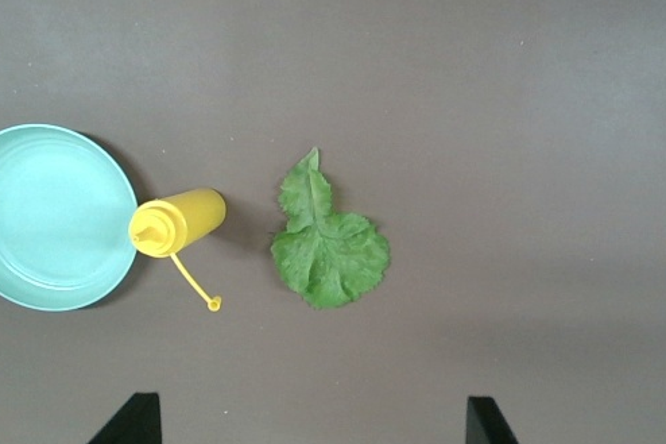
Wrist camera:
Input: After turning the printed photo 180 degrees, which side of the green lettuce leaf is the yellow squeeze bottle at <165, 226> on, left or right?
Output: right
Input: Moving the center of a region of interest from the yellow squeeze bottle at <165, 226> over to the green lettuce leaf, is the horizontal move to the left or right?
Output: right
